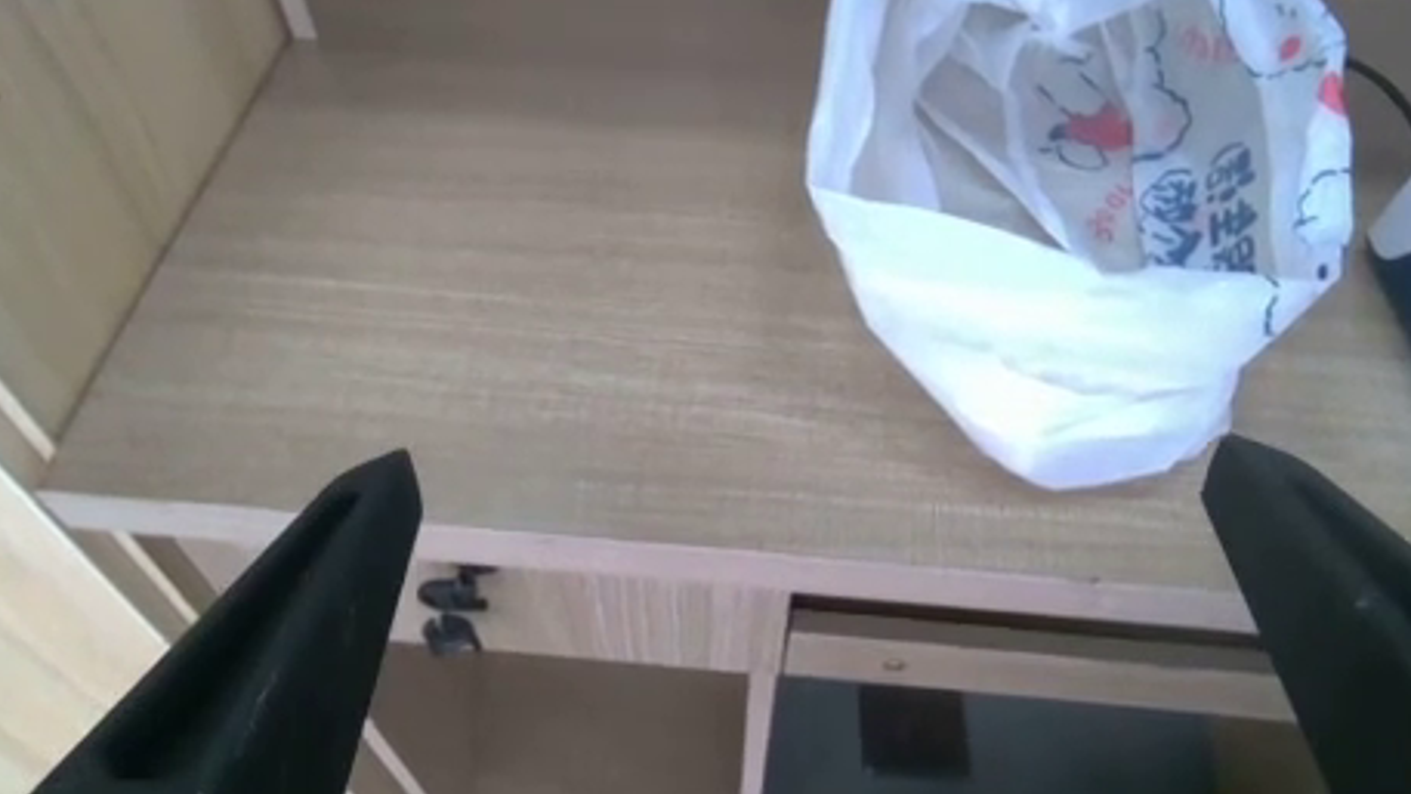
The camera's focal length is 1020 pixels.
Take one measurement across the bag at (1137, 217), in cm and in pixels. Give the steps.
True size ≈ 22.2 cm
Edge pixels: (822, 217), (1350, 217)
Size in the image = 1350 - 822 = 528 px
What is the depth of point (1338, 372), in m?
0.47
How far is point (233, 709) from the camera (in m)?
0.09
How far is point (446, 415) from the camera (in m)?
0.44
